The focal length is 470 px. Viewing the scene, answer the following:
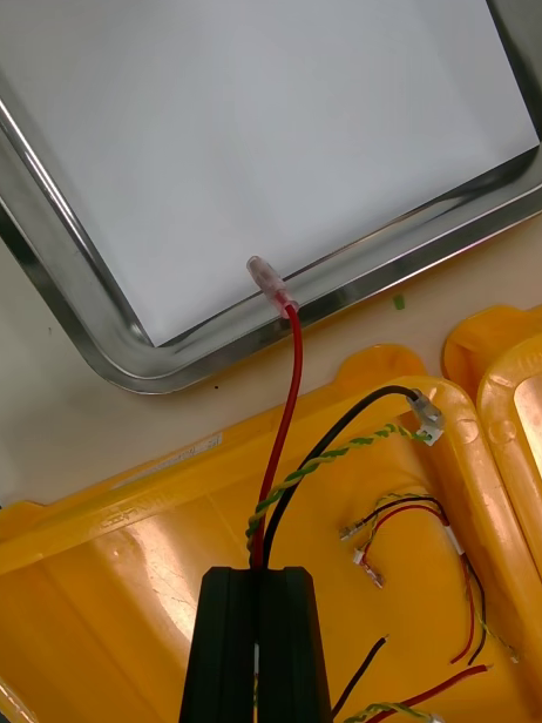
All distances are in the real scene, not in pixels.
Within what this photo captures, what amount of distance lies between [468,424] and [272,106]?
0.550 feet

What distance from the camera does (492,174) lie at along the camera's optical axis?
21.7 cm

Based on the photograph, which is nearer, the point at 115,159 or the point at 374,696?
the point at 115,159

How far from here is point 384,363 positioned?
0.815ft

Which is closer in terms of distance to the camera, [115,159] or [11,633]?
[115,159]

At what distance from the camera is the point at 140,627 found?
329 mm

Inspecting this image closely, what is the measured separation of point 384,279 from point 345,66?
9.8cm

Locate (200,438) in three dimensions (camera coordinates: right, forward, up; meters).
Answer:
(-0.043, 0.281, -0.047)

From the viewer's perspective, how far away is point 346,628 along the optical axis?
12.64 inches

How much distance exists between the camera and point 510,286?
0.24 meters

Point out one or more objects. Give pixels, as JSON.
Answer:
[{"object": "twisted yellow-green cable", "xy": [310, 467]}, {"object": "black cable", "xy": [344, 425]}, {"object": "red cable", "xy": [297, 370]}]

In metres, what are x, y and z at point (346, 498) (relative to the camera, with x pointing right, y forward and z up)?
(0.046, 0.286, -0.084)

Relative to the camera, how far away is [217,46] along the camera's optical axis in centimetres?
20.5

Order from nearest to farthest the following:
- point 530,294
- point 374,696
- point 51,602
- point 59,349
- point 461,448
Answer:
point 461,448
point 530,294
point 59,349
point 51,602
point 374,696

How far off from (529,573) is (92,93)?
308mm

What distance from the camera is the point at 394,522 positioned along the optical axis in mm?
291

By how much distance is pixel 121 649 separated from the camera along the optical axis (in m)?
0.34

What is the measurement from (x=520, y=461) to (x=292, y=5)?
0.732 ft
